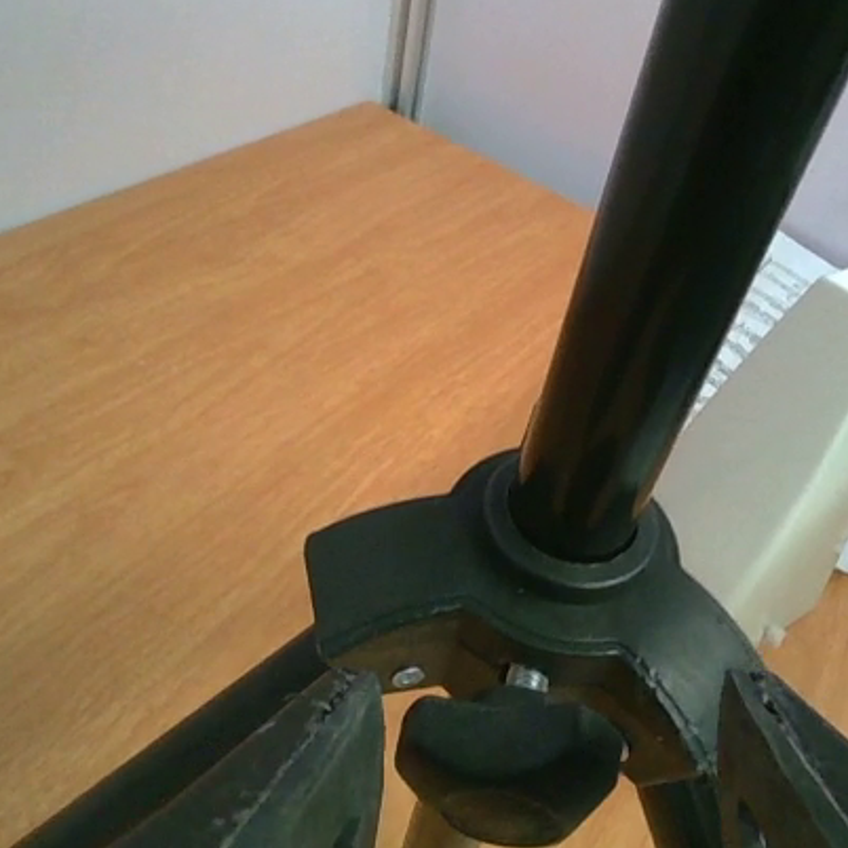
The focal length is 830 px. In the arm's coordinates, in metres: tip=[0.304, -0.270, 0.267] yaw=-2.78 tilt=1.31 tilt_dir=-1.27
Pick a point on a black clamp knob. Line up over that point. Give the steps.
Black clamp knob: at (513, 766)
Spot straight below the gripper: (545, 730)
Error right in the picture ≈ -0.003 m
Error up in the picture ≈ -0.003 m
Picture right, in the arm's axes = (cos(yaw), sin(yaw)) = (cos(-2.78), sin(-2.78)) = (-0.935, -0.354)
Picture up, in the arm's axes = (-sin(yaw), cos(yaw)) = (0.354, -0.935)
Move = error right * picture right + error up * picture up = -0.003 * (-0.935, -0.354) + (-0.003) * (0.354, -0.935) = (0.002, 0.004) m
Goal = tip + move = (0.304, -0.270) + (0.002, 0.004) = (0.306, -0.266) m
Length of the move = sqrt(0.002^2 + 0.004^2) = 0.004 m
Lined up to begin with (within 0.02 m)? 0.004 < 0.02, so yes
